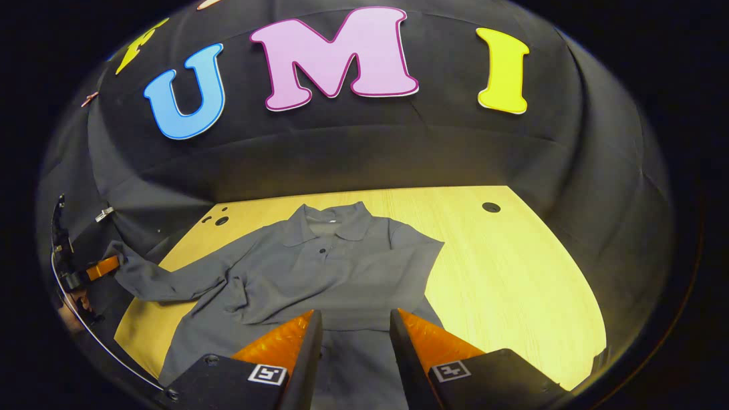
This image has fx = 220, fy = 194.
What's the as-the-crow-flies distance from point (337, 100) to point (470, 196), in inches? 18.4 inches
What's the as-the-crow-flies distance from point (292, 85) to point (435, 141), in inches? 15.2 inches
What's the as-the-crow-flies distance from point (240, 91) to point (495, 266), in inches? 28.0 inches
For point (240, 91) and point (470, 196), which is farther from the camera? point (470, 196)
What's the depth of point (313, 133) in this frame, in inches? 19.7 inches
